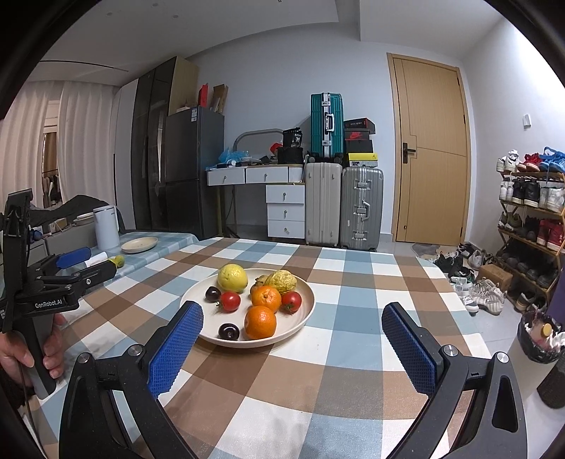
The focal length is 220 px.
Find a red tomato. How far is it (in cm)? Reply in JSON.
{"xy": [291, 298], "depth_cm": 30.3}
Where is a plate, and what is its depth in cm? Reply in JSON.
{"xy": [140, 244], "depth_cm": 86.6}
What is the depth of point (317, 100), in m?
1.623
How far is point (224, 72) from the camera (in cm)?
208.3
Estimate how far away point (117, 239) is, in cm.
91.4
